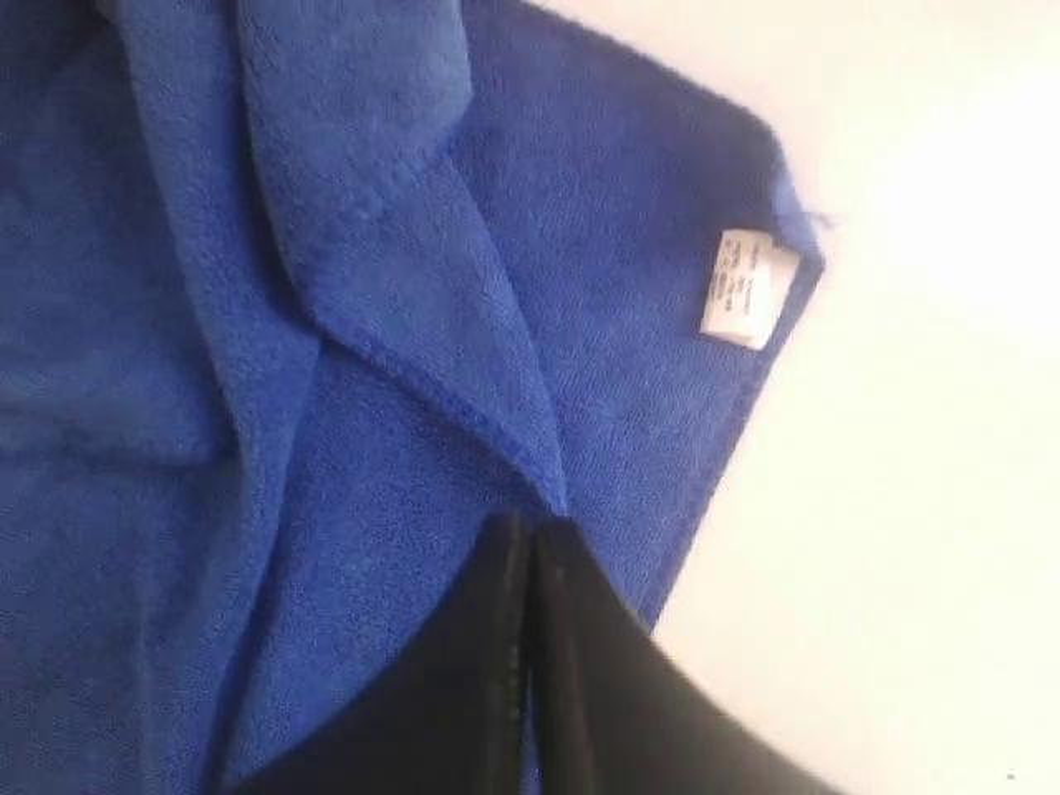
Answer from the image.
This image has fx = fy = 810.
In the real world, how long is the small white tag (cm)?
The actual length of the small white tag is close to 2.9 cm.
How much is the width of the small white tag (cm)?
A gripper closing on the small white tag needs an opening of about 1.9 cm.
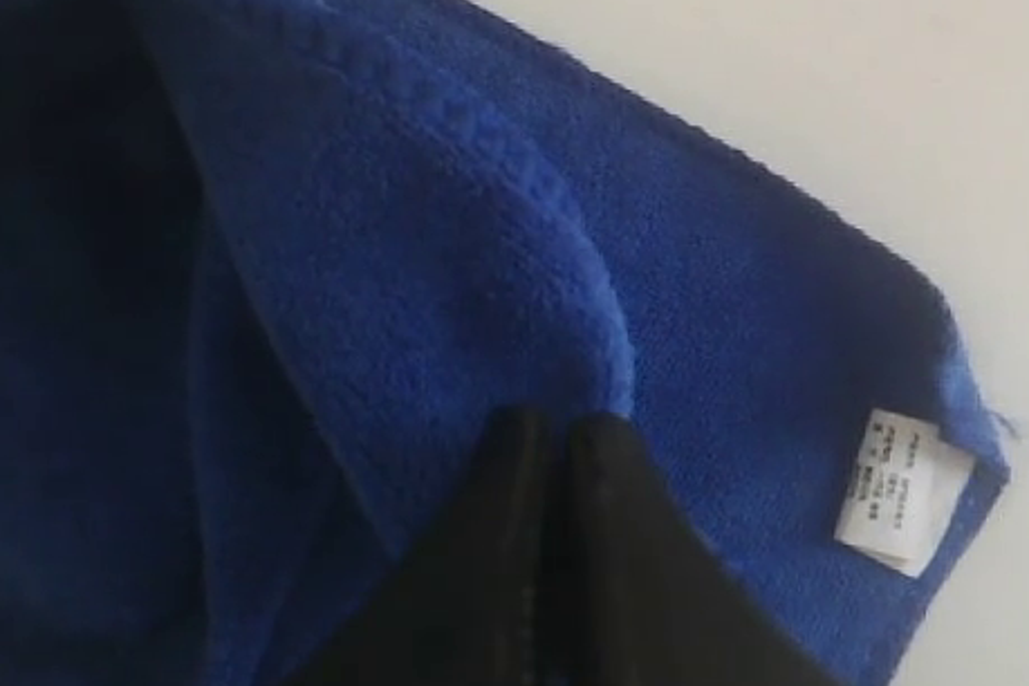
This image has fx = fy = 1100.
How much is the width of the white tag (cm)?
A gripper closing on the white tag needs an opening of about 1.9 cm.
